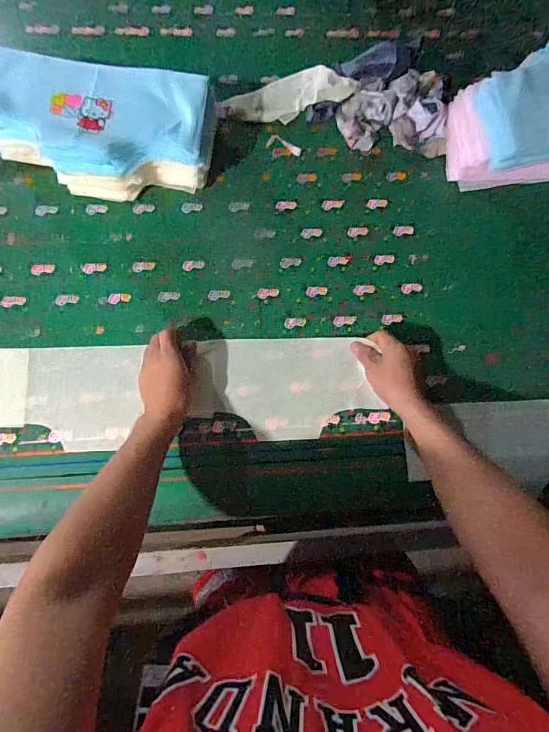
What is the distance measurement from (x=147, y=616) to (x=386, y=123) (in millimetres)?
824

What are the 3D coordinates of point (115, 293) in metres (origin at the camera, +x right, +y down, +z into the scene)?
(-0.243, -0.111, 0.627)

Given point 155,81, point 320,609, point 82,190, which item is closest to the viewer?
point 320,609

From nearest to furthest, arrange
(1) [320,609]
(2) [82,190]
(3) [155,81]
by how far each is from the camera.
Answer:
1. (1) [320,609]
2. (3) [155,81]
3. (2) [82,190]

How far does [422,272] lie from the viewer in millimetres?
662

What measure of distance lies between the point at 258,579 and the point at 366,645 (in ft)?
0.65

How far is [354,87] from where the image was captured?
68.5 cm

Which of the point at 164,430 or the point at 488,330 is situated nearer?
the point at 164,430

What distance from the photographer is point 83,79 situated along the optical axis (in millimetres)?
590

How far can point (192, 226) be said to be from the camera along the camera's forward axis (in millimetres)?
659

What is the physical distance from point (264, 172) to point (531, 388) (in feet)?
1.77

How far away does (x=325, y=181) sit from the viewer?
2.261 ft

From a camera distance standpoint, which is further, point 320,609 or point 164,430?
point 164,430

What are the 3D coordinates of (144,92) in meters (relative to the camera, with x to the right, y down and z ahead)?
(-0.187, -0.392, 0.588)

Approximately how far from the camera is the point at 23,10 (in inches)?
29.22

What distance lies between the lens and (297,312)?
2.092 ft

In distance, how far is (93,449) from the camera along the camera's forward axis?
57.7 cm

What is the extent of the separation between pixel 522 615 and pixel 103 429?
0.53 metres

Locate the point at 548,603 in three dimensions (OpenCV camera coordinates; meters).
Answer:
(0.229, 0.198, 0.342)

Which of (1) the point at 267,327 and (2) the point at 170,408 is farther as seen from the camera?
(1) the point at 267,327

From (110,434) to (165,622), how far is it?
0.25 meters

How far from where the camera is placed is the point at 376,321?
643 millimetres

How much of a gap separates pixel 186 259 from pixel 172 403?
250 mm
